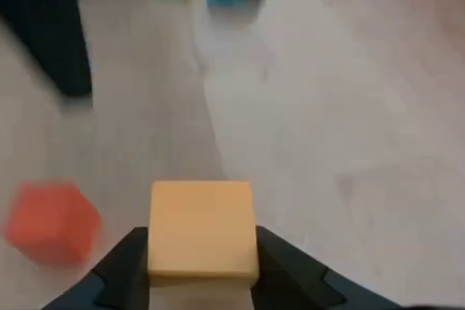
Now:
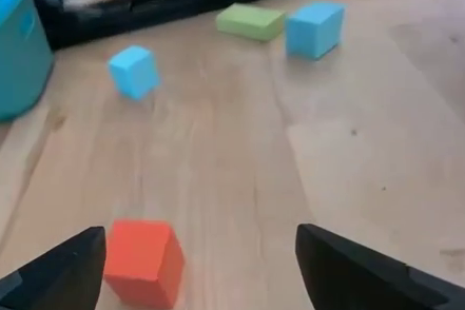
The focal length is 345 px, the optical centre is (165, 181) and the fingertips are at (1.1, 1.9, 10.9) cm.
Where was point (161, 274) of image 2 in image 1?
[67, 233]
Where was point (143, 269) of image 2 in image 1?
[49, 230]
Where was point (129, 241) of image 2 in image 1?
[34, 207]
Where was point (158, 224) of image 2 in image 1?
[64, 187]
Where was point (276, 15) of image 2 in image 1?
out of view
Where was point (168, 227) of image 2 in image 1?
[73, 189]
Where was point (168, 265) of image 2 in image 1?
[74, 223]
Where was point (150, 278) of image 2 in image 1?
[56, 237]
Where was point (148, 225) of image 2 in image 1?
[53, 189]
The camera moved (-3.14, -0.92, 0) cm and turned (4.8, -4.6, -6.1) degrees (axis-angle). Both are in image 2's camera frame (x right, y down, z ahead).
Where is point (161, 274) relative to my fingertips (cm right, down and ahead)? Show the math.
Same point in image 1: (67, 233)
Lens distortion: small
Without the rotation = (67, 233) rotated by (-4.8, 4.6, 6.1) degrees = (89, 252)
Parallax in x = 89 − 161 = -72 px
Pixels from centre = 89 − 165 = -76 px
Depth = (focal length × move right − pixels from centre × move ahead) ÷ parallax = (345 × (-3.14) − (-76) × 0) ÷ (-72) = (-1083.3 − 0) ÷ (-72) = -1083.3 ÷ (-72) = 15.0 cm
Right of the camera = (x − centre x) × depth ÷ focal length = (161 − 165) × 15.0 ÷ 345 = -0.2 cm
Down from the camera = (y − centre y) × depth ÷ focal length = (274 − 181) × 15.0 ÷ 345 = 4.0 cm
From the fingertips = (right, down, depth) − fingertips = (-0.2, 4.0, 15.0) − (1.1, 1.9, 10.9) = (-1.3, 2.1, 4.1) cm
Between the fingers? no
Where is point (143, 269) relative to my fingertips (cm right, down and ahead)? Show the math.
Same point in image 1: (49, 230)
Lens distortion: small
Without the rotation = (49, 230) rotated by (-4.8, 4.6, 6.1) degrees = (72, 247)
Parallax in x = 72 − 143 = -71 px
Pixels from centre = 72 − 165 = -93 px
Depth = (focal length × move right − pixels from centre × move ahead) ÷ parallax = (345 × (-3.14) − (-93) × 0) ÷ (-71) = (-1083.3 − 0) ÷ (-71) = -1083.3 ÷ (-71) = 15.3 cm
Right of the camera = (x − centre x) × depth ÷ focal length = (143 − 165) × 15.3 ÷ 345 = -1.0 cm
Down from the camera = (y − centre y) × depth ÷ focal length = (269 − 181) × 15.3 ÷ 345 = 3.9 cm
From the fingertips = (right, down, depth) − fingertips = (-1.0, 3.9, 15.3) − (1.1, 1.9, 10.9) = (-2.1, 2.0, 4.4) cm
Between the fingers? no
